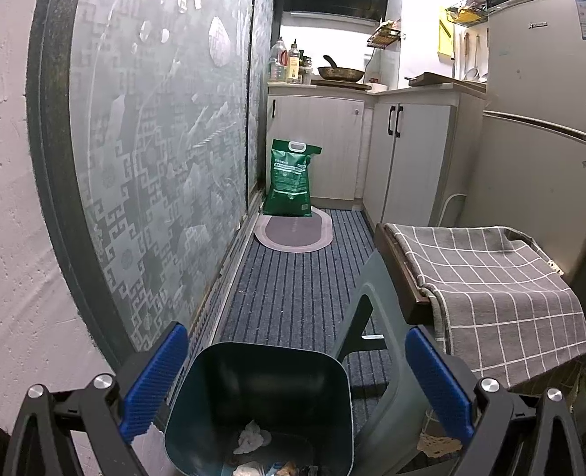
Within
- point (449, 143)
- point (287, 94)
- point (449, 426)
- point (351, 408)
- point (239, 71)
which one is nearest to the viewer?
point (449, 426)

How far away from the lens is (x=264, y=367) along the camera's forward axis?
39.5 cm

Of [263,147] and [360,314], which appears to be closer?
[360,314]

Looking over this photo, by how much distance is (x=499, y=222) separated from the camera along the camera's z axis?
0.478m

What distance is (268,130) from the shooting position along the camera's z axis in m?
1.444

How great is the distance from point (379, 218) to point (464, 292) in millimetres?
1054

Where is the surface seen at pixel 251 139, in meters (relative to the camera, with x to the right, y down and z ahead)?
(-0.212, -0.512, 1.341)

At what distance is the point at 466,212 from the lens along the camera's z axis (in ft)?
2.059

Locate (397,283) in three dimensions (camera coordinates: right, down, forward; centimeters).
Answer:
(11.2, 4.8, 27.5)

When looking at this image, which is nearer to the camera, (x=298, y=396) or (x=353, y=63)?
(x=298, y=396)

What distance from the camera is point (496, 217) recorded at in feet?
1.604

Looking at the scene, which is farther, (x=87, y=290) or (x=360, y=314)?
(x=360, y=314)

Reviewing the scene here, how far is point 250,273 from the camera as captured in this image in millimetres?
1025

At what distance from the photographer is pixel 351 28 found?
4.905 feet

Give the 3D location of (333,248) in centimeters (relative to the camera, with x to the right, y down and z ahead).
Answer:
(18.5, 4.6, 123.4)

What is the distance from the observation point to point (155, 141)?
37.4 centimetres

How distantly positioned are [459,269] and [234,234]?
32.30 inches

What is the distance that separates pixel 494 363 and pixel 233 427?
0.501 m

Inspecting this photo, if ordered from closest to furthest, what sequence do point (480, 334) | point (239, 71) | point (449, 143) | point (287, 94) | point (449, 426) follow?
point (449, 426) < point (480, 334) < point (449, 143) < point (239, 71) < point (287, 94)

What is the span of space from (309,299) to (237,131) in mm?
631

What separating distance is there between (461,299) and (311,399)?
32.5 cm

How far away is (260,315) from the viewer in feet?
2.724

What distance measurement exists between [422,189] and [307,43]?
1.499 m
